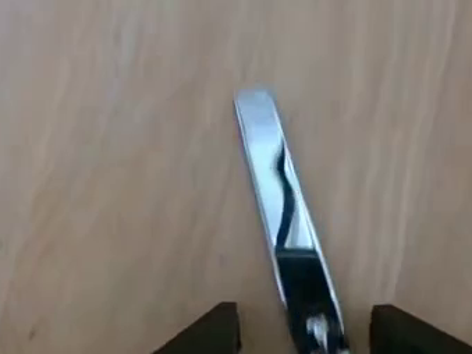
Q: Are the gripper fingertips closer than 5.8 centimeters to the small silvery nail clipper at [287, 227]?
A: yes
